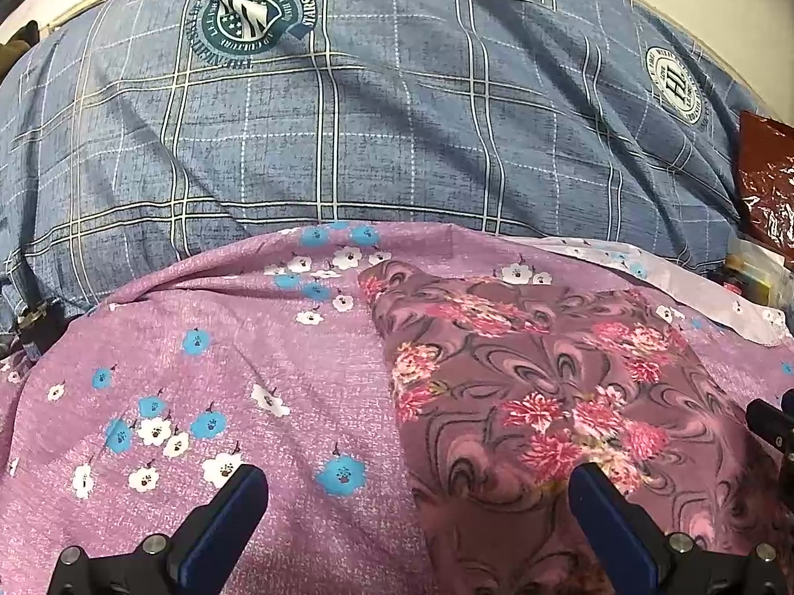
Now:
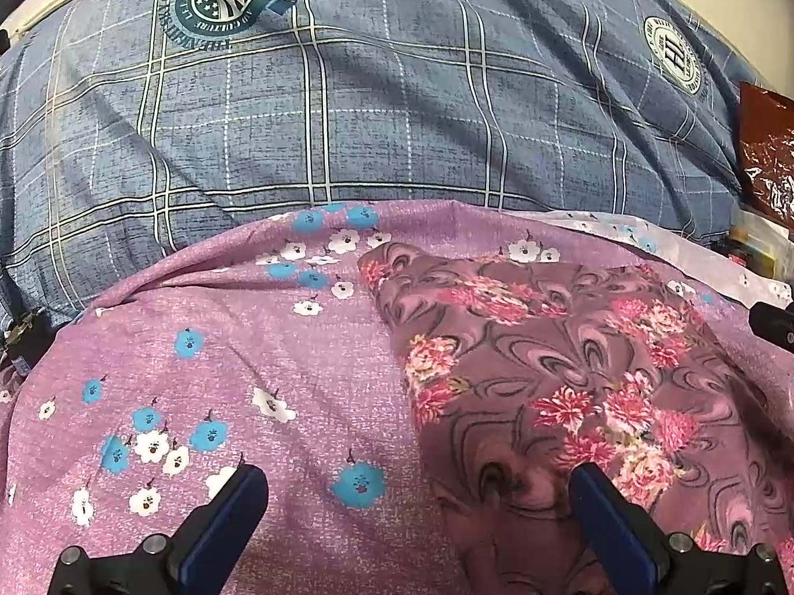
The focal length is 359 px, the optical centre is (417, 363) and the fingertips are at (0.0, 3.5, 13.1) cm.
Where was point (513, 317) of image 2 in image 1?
[495, 331]
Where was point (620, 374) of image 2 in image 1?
[592, 387]
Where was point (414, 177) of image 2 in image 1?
[416, 200]
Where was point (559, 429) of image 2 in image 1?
[527, 428]
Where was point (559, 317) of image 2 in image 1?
[539, 334]
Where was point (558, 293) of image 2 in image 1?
[543, 312]
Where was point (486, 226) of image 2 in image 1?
[482, 249]
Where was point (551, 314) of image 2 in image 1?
[532, 331]
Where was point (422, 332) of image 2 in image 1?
[409, 340]
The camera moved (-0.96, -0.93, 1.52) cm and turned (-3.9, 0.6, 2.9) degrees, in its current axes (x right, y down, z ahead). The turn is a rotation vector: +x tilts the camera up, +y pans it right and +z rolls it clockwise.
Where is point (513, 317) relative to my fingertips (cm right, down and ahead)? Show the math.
In image 1: (495, 331)
Lens distortion: small
Corrected for the turn = (495, 331) rotated by (3.9, -0.6, -2.9) degrees = (489, 302)
Shift in x = 489 − 513 = -24 px
Pixels from centre = 489 − 417 = 72 px
Depth = (focal length × move right − pixels from centre × move ahead) ÷ shift = (359 × (-0.96) − 72 × 1.52) ÷ (-24) = (-344.64 − 109.44) ÷ (-24) = -454.08 ÷ (-24) = 18.9 cm
Right of the camera ≈ 5.2 cm
Down from the camera ≈ -2.5 cm
From the fingertips = (right, down, depth) − fingertips = (5.2, -2.5, 18.9) − (0.0, 3.5, 13.1) = (5.2, -6.0, 5.8) cm
Is that point where the fingertips would close? no
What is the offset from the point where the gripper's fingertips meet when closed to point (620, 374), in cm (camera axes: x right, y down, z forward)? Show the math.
In image 1: (592, 387)
Lens distortion: too large to triangulate
Depth ≈ 14.3 cm
Right of the camera ≈ 9.2 cm
Down from the camera ≈ 0.5 cm
From the fingertips = (right, down, depth) − fingertips = (9.2, 0.5, 14.3) − (0.0, 3.5, 13.1) = (9.2, -3.0, 1.2) cm
Is that point where the fingertips would close? no
